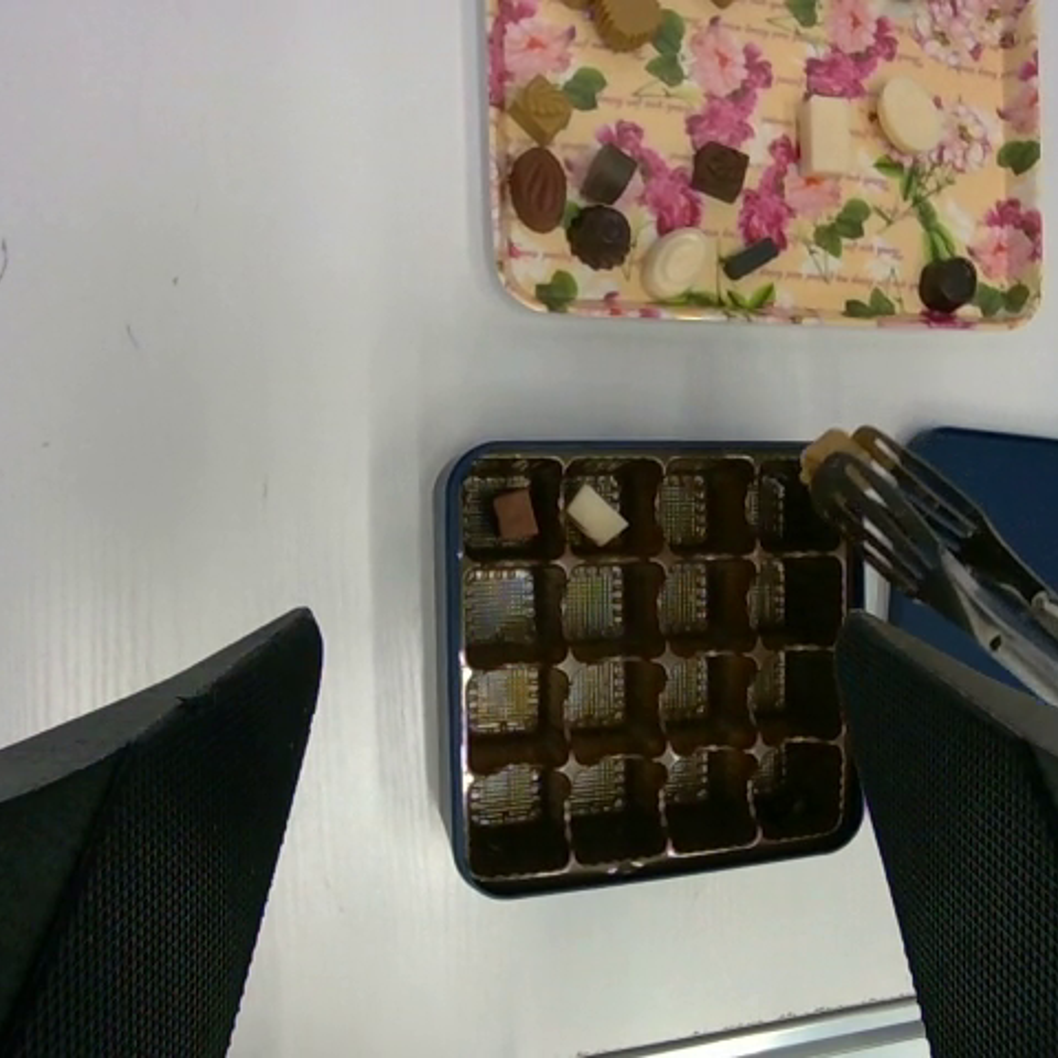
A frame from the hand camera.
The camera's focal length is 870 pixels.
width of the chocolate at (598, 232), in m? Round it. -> Close to 0.03 m.
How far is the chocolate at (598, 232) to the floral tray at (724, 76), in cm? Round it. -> 11 cm
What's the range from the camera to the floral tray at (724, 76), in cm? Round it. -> About 42 cm from the camera.
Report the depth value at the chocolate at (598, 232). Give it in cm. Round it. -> About 39 cm from the camera.
